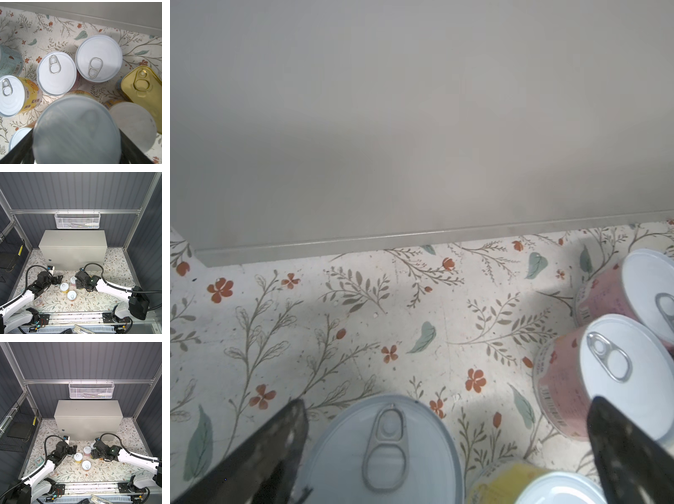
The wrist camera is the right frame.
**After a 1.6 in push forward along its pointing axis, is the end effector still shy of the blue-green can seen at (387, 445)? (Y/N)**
N

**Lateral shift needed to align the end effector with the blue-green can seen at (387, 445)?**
2.7 cm left

